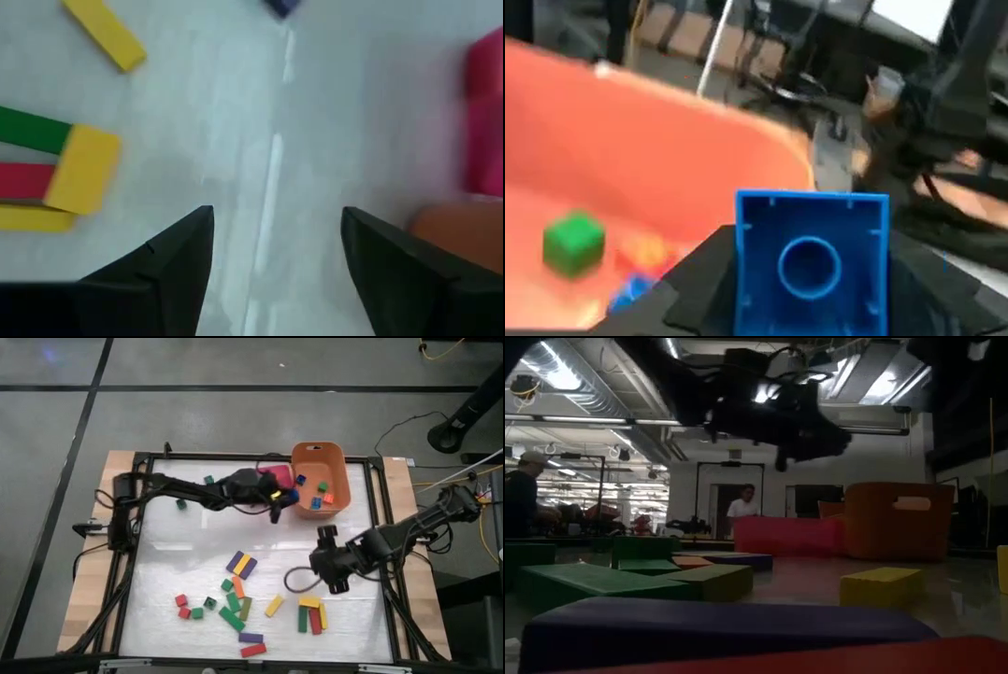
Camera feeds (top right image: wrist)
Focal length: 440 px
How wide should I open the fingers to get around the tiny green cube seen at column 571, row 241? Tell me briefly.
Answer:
38 millimeters or so.
